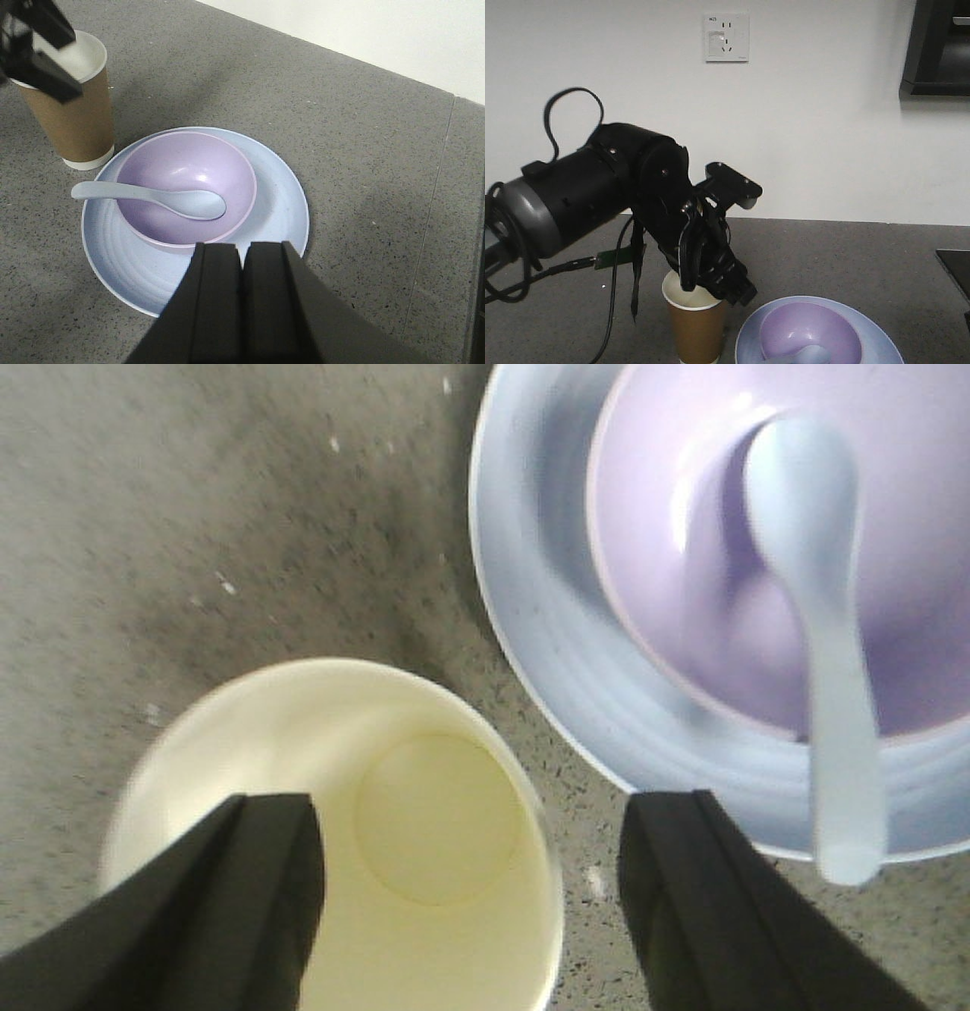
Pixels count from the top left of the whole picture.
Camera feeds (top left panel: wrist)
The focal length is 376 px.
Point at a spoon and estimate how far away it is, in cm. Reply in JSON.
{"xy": [152, 198], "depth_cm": 35.5}
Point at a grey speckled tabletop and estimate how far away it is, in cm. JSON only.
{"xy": [364, 151], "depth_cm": 49.1}
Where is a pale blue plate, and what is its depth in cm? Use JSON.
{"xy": [280, 205], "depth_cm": 40.9}
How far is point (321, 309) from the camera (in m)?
0.079
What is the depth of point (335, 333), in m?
0.071
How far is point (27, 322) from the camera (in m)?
0.326
